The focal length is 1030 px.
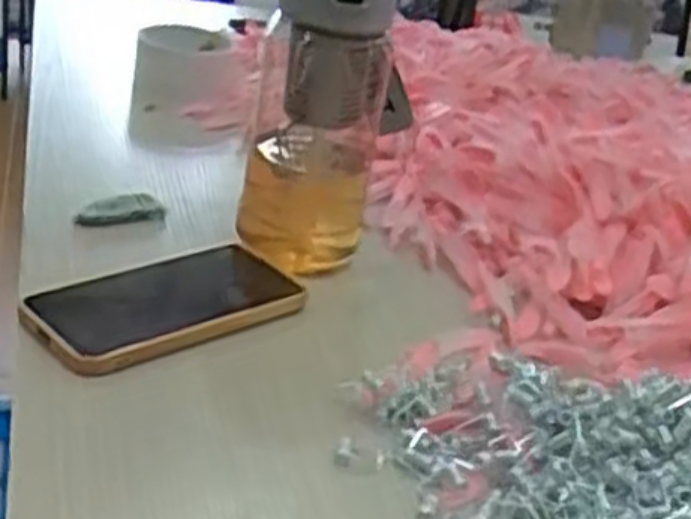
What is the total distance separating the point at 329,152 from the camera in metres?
0.635

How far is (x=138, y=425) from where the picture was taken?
21.16 inches

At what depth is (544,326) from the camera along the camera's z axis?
638 millimetres

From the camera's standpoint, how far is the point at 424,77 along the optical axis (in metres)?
0.919

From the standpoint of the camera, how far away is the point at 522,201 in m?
0.737

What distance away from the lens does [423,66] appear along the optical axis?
941 millimetres

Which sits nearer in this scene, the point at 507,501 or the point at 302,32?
the point at 507,501

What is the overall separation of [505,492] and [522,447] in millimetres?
30

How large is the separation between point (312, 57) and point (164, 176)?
0.688ft

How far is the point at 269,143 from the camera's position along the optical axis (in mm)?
620

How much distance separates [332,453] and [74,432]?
0.465ft

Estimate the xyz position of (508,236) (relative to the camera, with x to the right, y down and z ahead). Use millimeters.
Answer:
(112, -16, 710)

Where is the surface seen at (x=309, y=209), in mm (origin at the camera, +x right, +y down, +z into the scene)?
(-23, -32, 647)

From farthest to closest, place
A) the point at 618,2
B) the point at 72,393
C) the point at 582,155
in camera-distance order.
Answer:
the point at 618,2
the point at 582,155
the point at 72,393

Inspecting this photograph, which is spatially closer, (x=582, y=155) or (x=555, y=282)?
(x=555, y=282)

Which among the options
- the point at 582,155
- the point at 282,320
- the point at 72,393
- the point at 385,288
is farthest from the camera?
the point at 582,155

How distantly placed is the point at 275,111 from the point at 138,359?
7.00 inches

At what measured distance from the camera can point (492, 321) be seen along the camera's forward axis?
0.639 metres

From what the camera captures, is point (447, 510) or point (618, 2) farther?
point (618, 2)

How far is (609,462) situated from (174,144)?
50.5 centimetres

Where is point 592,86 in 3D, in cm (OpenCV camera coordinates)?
(25.8, -18.1, 107.8)

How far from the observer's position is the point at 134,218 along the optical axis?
67.9 centimetres

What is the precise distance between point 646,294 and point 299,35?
0.269m
